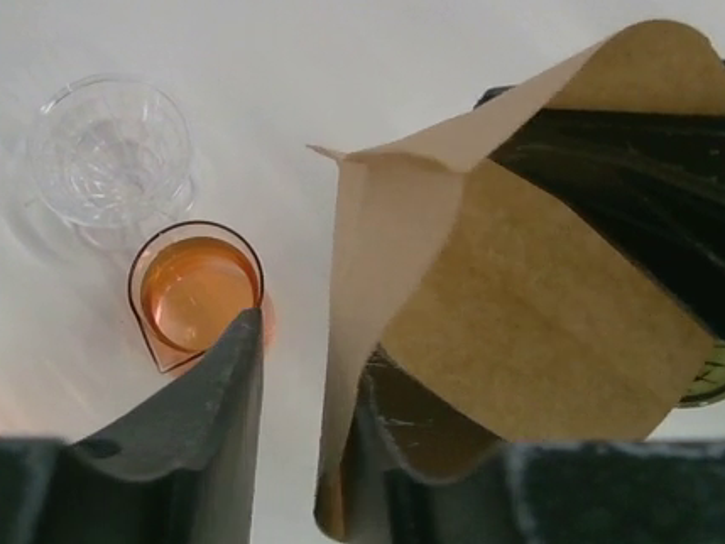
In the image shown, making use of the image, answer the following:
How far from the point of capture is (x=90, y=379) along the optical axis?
17.51 inches

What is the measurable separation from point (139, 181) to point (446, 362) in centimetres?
37.7

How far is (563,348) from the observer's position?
168 millimetres

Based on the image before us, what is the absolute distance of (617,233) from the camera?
156mm

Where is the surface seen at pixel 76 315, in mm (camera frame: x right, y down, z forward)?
(-202, 31, 453)

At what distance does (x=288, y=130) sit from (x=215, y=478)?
1.518 ft

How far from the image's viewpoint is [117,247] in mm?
468

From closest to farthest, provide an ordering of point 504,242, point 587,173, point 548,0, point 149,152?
point 587,173
point 504,242
point 149,152
point 548,0

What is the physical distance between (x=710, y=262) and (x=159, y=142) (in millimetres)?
429

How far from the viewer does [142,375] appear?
17.75 inches

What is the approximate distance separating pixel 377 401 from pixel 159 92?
0.47 metres

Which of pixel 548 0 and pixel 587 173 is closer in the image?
pixel 587 173

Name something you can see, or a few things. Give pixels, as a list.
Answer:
- clear glass dripper [109, 152]

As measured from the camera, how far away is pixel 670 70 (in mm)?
122

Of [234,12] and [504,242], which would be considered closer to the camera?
[504,242]

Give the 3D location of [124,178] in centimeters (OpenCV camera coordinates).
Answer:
(-17.9, -7.1, 48.1)

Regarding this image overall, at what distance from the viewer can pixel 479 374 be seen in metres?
0.17

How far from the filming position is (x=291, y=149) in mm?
507
